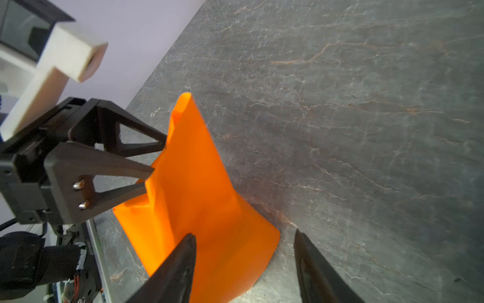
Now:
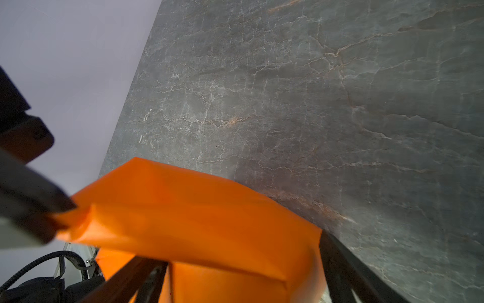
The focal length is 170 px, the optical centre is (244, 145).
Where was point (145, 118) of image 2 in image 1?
[152, 114]
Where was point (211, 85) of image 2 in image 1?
[216, 104]
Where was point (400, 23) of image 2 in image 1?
[350, 100]
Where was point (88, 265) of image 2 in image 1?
[64, 233]
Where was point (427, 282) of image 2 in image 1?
hidden
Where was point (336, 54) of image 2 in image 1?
[308, 109]
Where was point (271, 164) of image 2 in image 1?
[249, 175]
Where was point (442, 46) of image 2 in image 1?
[369, 123]
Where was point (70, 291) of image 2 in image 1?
[48, 251]
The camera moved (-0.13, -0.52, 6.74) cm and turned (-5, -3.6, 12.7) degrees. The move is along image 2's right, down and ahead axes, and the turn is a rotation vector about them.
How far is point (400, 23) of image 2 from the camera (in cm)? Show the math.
Match in image 1: (350, 100)
Lens distortion: small, but non-square pixels can throw off triangulation
Estimated depth ≈ 16.6 cm
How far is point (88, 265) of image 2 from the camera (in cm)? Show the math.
Match in image 1: (64, 233)
Lens distortion: small, but non-square pixels can throw off triangulation
Estimated depth ≈ 39.8 cm
